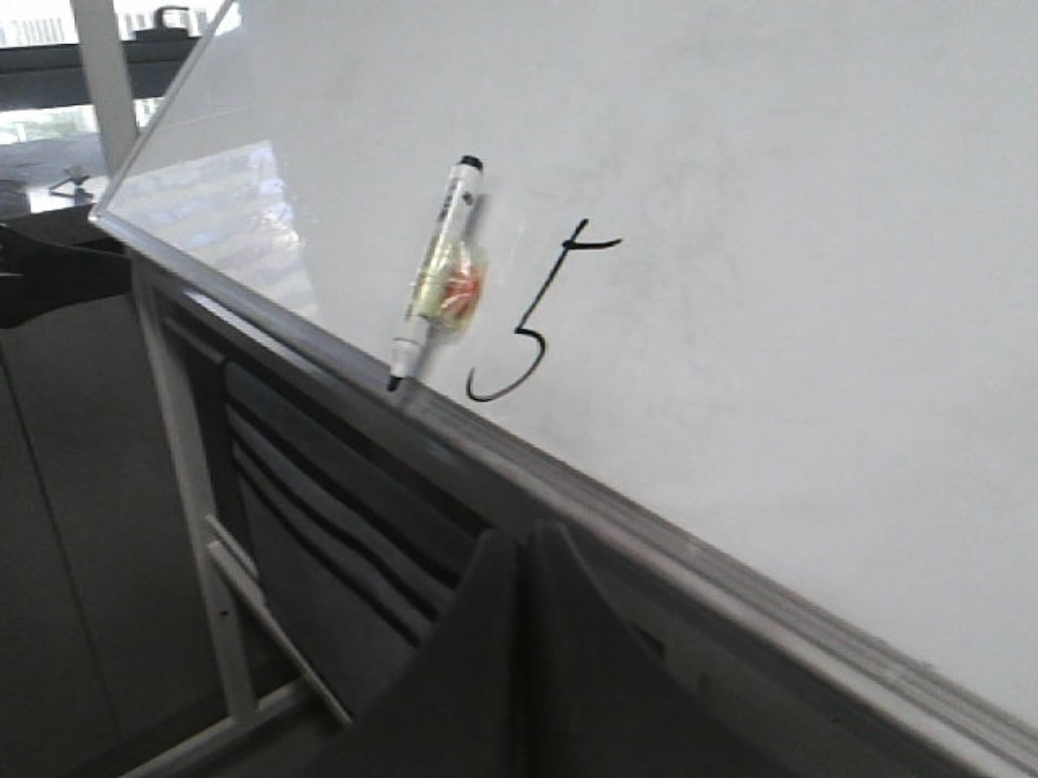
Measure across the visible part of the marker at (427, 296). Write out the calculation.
Real size ~ 12.6 cm
Edges: (397, 387), (474, 158)
Size in pixels = sqrt((474 - 397)**2 + (387 - 158)**2) = 242 px
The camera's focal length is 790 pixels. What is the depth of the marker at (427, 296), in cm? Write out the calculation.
Depth = focal length * real size / size in pixels = 790 * 12.6 / 242 = 41.1 cm
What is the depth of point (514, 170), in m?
0.424
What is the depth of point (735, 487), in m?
0.281
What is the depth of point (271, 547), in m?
0.775
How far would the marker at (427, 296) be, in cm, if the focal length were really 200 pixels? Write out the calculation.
Depth = focal length * real size / size in pixels = 200 * 12.6 / 242 = 10.4 cm
